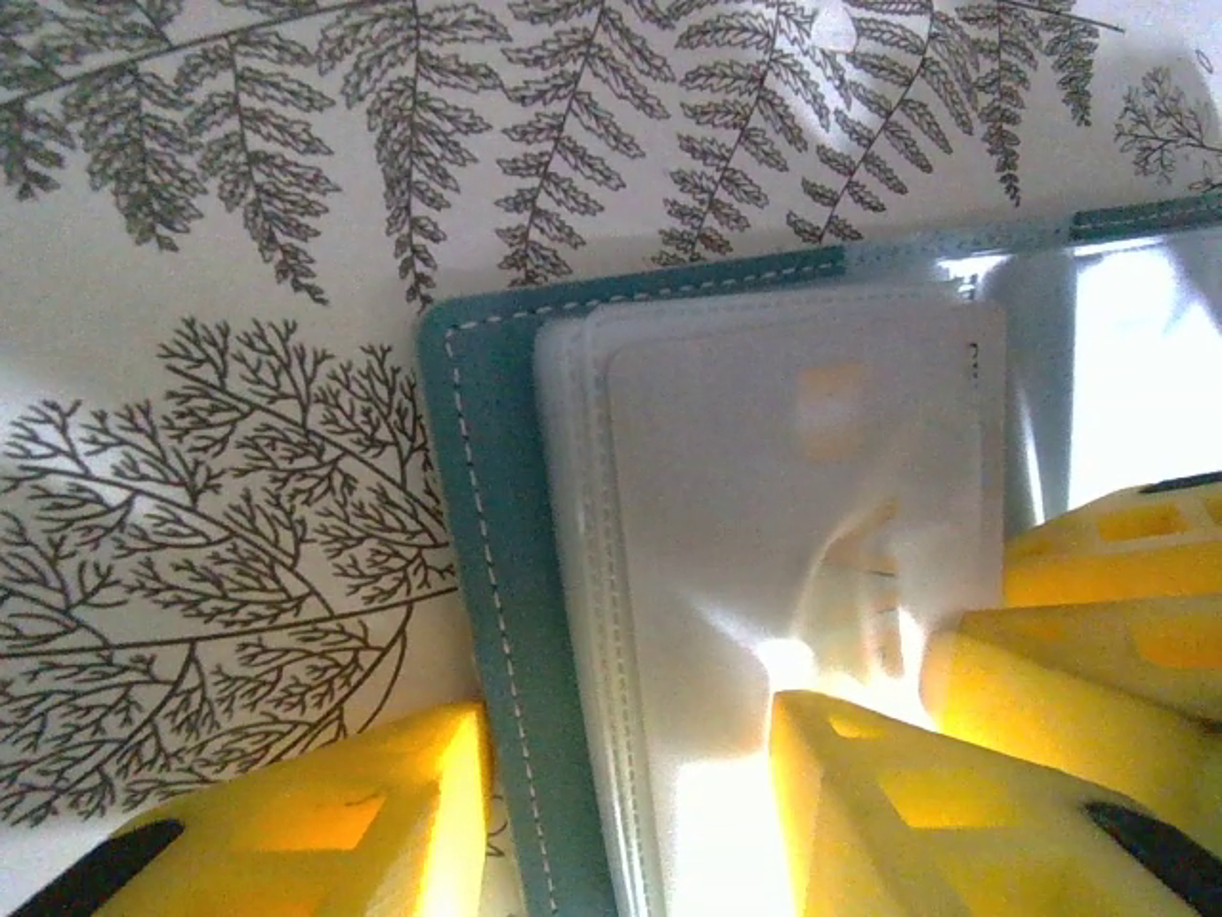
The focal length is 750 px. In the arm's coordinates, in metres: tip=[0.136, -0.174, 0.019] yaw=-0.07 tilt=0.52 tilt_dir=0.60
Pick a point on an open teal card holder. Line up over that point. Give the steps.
Open teal card holder: at (487, 574)
Going straight down, the gripper lands at: (631, 731)
Error right in the picture ≈ -0.017 m
Error up in the picture ≈ 0.022 m
Picture right, in the arm's axes = (cos(yaw), sin(yaw)) = (cos(-0.07), sin(-0.07)) = (0.998, -0.070)
Picture up, in the arm's axes = (-sin(yaw), cos(yaw)) = (0.070, 0.998)
Move = error right * picture right + error up * picture up = -0.017 * (0.998, -0.070) + 0.022 * (0.070, 0.998) = (-0.015, 0.023) m
Goal = tip + move = (0.136, -0.174) + (-0.015, 0.023) = (0.121, -0.151) m
Length of the move = sqrt((-0.015)^2 + 0.023^2) = 0.027 m
Lined up before the move (within 0.02 m)? 0.027 >= 0.02, so no
